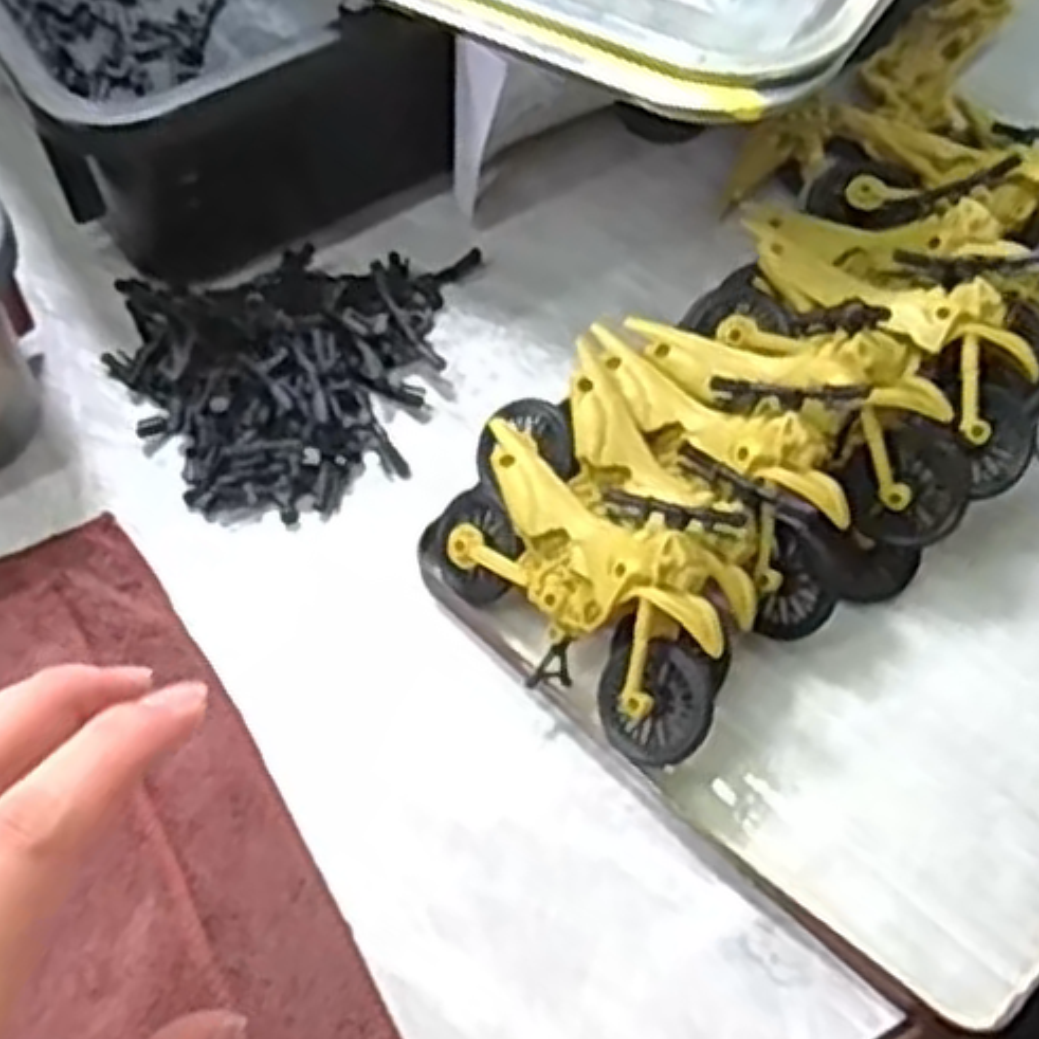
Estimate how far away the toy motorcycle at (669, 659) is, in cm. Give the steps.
Opposite edges: (482, 434), (694, 754)
Real size ≈ 12.3 cm
Size in the image = sqrt((694 - 482)^2 + (754 - 434)^2) = 384 px
Focal length ≈ 1380 px
Depth = focal length * real size / size in the image = 1380 * 12.3 / 384 = 44.2 cm
